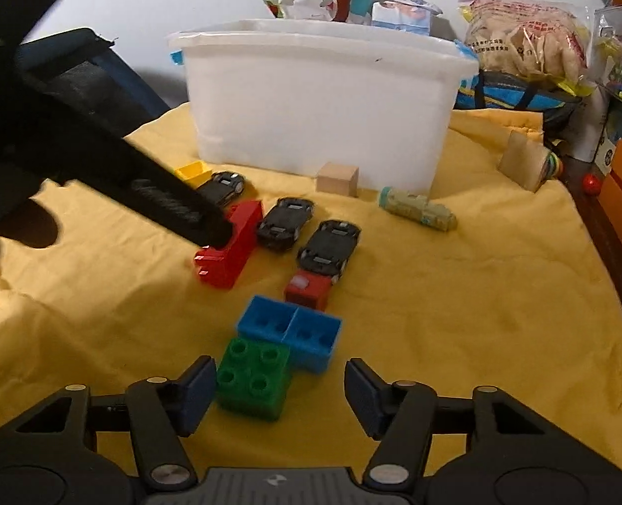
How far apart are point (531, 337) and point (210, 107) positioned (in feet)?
1.077

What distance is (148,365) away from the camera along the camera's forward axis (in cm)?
17.4

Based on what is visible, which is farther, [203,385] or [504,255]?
[504,255]

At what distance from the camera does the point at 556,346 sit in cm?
19.7

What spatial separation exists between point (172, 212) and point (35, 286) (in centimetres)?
17.1

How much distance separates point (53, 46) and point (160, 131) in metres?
0.299

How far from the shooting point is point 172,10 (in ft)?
2.630

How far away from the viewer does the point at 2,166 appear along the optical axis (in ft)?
0.282

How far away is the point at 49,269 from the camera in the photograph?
0.225 meters

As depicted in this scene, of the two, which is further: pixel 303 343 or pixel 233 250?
pixel 233 250

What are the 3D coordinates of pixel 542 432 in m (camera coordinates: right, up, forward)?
(0.051, -0.037, 0.062)

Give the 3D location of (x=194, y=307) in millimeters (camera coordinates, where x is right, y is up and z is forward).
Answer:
(-69, -32, 212)

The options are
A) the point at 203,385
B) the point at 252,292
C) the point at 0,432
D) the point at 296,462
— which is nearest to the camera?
the point at 0,432

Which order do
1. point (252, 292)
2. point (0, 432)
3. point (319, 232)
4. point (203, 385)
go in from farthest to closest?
point (319, 232) → point (252, 292) → point (203, 385) → point (0, 432)

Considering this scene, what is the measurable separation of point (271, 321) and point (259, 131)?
8.12 inches

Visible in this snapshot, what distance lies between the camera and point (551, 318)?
21.6 cm

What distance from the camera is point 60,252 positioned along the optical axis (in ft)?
0.796

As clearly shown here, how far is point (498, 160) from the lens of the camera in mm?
440

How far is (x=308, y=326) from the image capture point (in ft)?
0.615

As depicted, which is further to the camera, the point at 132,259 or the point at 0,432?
the point at 132,259

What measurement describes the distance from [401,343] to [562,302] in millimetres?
139

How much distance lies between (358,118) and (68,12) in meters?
1.224

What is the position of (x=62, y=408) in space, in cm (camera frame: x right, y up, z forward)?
(-5.9, -3.7, 6.9)
